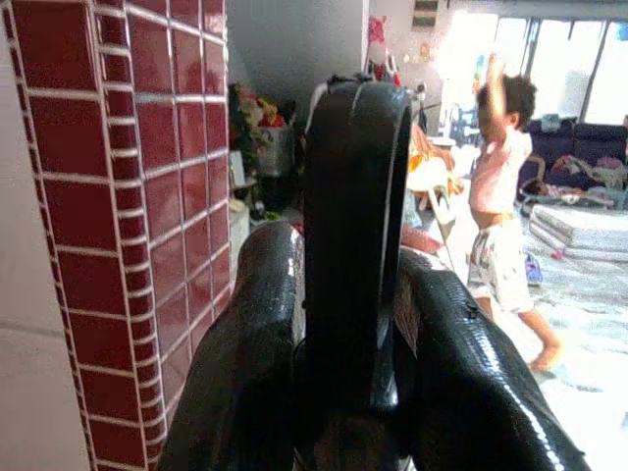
Which one is closer up, point x=368, y=367 or point x=147, y=449?
point x=368, y=367
I need to know which of point x=87, y=306 and point x=156, y=410 is farther from the camera.
Point x=156, y=410.
How far into the scene is point x=50, y=168, counting from the camera? Answer in cm.
Close to 23.8 cm.
